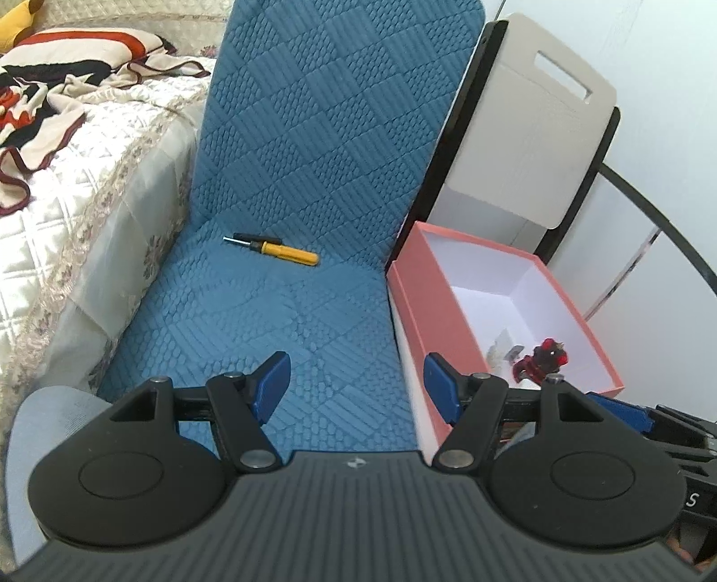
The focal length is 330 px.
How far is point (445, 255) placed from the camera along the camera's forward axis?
589 mm

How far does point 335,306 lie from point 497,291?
0.375 meters

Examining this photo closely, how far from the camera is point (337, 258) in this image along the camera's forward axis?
58.7 centimetres

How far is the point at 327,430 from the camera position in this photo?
1.137 feet

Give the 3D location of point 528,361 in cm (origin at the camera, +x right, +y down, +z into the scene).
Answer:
(28.7, 12.9, 50.8)

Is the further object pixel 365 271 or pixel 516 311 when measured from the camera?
pixel 516 311

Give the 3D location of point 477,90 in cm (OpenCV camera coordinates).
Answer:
(18.1, -30.0, 43.0)

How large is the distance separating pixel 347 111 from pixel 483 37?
257 millimetres

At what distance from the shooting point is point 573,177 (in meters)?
0.543

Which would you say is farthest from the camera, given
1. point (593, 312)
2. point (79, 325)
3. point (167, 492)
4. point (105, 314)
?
point (593, 312)

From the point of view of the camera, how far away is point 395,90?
427 millimetres

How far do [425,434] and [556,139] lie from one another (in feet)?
1.775

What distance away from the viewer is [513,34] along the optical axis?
375mm

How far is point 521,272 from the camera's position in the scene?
2.147 feet

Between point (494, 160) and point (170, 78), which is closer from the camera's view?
point (494, 160)

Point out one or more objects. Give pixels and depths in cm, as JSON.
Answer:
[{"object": "pink box", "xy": [426, 309], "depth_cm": 46.2}, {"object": "yellow-handled screwdriver", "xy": [278, 251], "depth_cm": 53.4}, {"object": "blue quilted seat", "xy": [269, 331], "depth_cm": 42.5}]

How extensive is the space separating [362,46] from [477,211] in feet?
2.720

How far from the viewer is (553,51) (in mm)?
392
